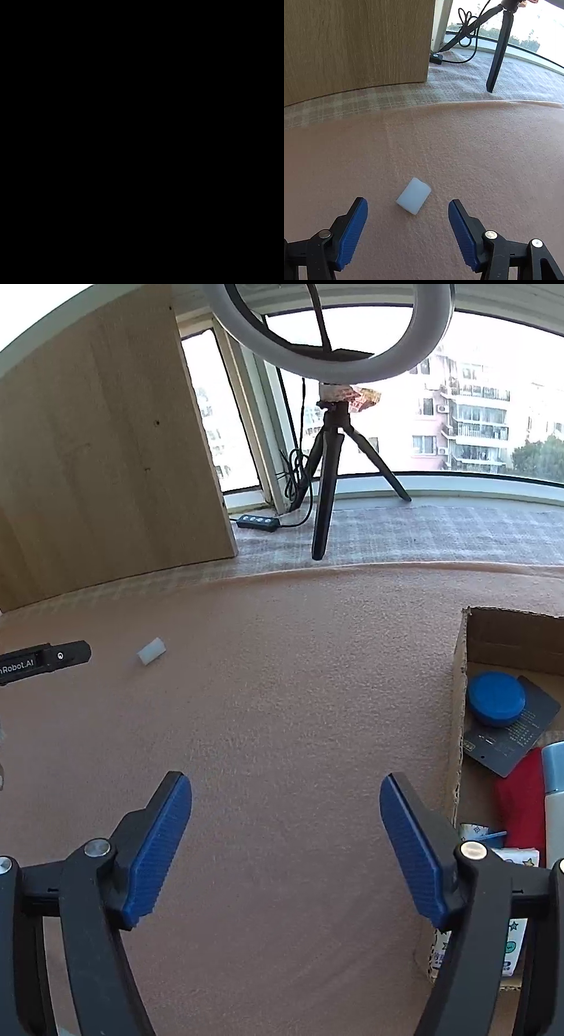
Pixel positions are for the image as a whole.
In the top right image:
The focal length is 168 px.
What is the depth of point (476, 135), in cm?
20.5
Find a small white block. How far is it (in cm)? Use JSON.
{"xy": [413, 199], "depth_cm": 15.4}
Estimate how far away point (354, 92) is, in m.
0.227
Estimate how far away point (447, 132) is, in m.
0.203
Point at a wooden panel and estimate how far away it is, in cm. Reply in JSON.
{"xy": [311, 30], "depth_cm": 14.1}
